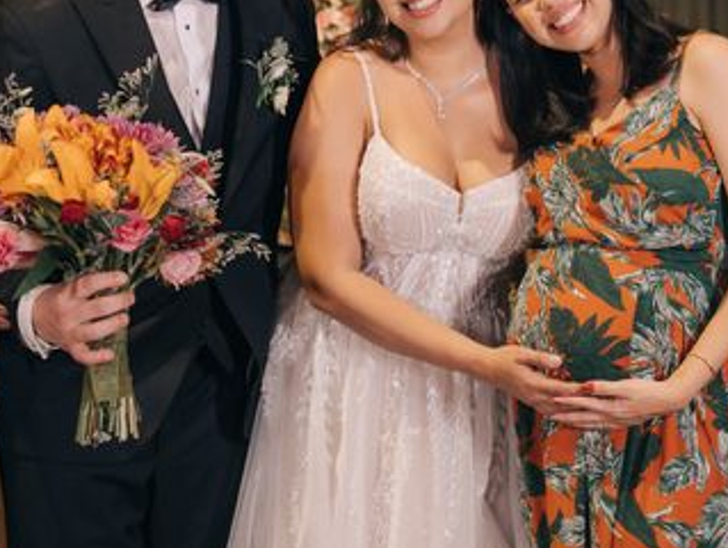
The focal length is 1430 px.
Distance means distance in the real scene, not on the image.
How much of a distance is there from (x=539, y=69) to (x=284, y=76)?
49 cm

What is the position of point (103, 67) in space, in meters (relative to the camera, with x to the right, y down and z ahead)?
(-0.44, -0.35, 2.41)

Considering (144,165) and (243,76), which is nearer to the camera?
(144,165)

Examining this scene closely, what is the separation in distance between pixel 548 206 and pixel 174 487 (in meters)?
0.81

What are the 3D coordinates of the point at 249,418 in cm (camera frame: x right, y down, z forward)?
(-20, 25, 256)

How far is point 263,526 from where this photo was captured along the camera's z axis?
101 inches

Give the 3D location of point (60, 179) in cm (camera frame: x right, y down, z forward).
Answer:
(-43, -13, 203)

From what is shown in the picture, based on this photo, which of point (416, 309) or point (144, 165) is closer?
point (144, 165)

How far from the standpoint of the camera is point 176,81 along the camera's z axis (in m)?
2.49

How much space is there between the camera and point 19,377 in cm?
245

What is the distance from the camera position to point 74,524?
8.08ft

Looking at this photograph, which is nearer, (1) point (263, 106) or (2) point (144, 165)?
(2) point (144, 165)

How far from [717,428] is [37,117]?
3.93ft

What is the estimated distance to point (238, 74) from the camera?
249 cm

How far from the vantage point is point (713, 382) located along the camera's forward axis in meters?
2.37

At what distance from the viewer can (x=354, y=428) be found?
2.58 m

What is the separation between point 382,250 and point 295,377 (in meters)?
0.28

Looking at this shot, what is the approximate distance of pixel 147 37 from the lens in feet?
7.97

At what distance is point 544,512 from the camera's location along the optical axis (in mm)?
2463

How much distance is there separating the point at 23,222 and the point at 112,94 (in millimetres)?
323

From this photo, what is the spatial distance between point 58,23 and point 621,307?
3.45ft
